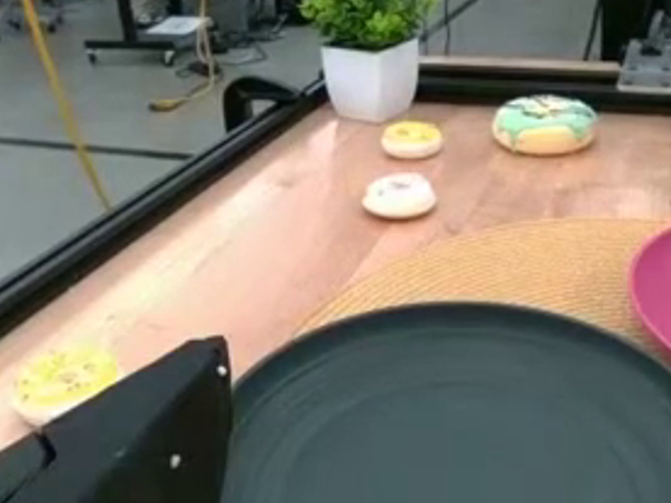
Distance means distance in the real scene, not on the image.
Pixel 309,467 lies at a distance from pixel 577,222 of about 0.276 m.
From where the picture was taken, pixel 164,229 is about 0.548 m away.
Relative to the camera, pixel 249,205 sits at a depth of 0.575 m.
